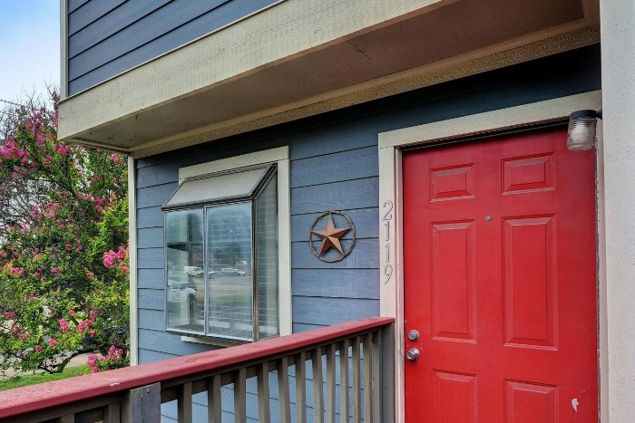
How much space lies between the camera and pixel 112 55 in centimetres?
323

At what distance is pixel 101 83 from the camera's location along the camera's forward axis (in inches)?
116

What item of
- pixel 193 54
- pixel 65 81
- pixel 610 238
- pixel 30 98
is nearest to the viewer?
pixel 610 238

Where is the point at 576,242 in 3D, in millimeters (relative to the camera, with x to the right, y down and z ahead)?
(1092, 148, 2076)

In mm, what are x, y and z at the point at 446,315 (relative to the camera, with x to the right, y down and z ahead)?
(634, 532, 2303)

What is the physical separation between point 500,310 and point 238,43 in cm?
181

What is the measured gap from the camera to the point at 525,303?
215 cm

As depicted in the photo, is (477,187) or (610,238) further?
(477,187)

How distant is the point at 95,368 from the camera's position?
16.8 feet

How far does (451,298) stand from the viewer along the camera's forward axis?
7.55 feet

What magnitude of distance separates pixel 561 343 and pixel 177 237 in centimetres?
245

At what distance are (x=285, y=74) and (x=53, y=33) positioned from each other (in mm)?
8771

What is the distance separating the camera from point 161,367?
113 cm

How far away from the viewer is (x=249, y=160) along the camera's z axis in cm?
305

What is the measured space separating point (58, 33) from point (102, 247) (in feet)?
10.6

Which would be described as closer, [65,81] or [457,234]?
[457,234]

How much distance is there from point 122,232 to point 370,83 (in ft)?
15.9

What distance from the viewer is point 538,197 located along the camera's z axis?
7.14ft

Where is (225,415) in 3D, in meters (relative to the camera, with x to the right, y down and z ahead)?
(-0.70, 1.55, 3.20)

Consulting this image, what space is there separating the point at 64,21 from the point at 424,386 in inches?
148

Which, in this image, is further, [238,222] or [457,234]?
[238,222]

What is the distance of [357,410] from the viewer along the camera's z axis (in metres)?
2.00

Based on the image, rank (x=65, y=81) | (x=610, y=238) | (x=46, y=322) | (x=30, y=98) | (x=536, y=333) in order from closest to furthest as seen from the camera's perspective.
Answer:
(x=610, y=238) → (x=536, y=333) → (x=65, y=81) → (x=46, y=322) → (x=30, y=98)
